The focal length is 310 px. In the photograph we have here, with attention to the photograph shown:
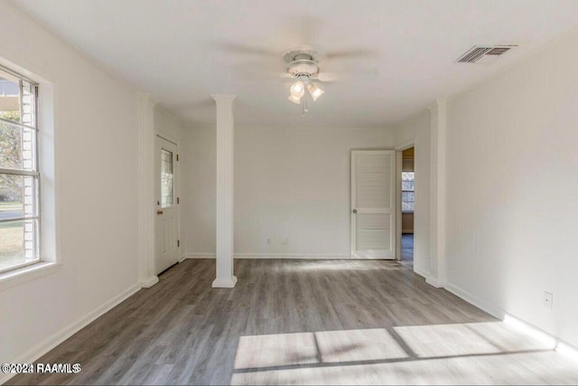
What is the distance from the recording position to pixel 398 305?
11.1ft

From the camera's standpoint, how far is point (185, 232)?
5.67m

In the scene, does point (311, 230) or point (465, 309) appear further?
point (311, 230)

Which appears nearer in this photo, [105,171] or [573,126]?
[573,126]

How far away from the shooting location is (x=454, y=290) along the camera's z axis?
12.4 ft

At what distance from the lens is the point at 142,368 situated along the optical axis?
2.12 meters

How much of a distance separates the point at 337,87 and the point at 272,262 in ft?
10.5

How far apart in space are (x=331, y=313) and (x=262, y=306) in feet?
2.44

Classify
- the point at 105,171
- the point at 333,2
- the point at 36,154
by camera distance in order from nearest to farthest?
the point at 333,2, the point at 36,154, the point at 105,171

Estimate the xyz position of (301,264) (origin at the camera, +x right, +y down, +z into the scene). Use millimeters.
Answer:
(211, 1237, 5293)

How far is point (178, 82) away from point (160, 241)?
2.46 meters

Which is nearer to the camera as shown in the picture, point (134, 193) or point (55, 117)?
point (55, 117)

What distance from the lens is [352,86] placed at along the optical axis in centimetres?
351

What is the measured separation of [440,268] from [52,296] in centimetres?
420

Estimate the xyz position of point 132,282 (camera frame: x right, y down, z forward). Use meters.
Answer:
(-1.90, 1.09, 3.71)

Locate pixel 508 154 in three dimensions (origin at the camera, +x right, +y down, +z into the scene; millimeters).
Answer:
(2114, -373, 2936)

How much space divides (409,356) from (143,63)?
3.46 meters

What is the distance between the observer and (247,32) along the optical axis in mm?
2369

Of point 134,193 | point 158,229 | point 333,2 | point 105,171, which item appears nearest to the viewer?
point 333,2

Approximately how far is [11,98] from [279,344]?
273cm

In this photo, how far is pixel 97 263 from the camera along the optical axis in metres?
3.02

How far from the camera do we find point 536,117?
2631 millimetres

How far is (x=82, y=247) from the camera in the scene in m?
2.79
